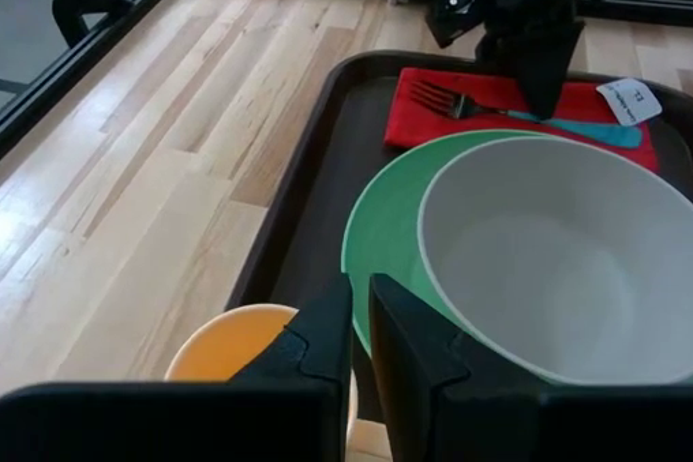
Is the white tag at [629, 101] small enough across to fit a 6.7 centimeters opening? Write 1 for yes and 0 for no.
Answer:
1
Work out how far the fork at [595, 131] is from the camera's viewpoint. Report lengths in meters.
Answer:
0.394 meters, roughly.
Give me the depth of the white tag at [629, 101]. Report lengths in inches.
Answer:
15.7 inches from the camera.
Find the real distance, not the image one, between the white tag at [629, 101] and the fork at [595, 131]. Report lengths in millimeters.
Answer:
They're about 44 millimeters apart.
